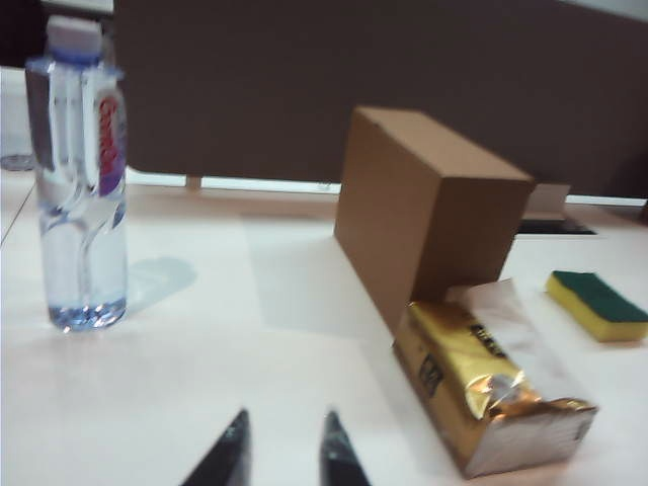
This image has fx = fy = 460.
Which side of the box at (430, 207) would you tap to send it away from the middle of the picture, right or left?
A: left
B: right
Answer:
A: left
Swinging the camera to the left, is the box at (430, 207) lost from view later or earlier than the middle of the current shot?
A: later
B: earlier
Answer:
B: earlier
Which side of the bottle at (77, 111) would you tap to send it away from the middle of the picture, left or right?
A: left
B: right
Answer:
B: right
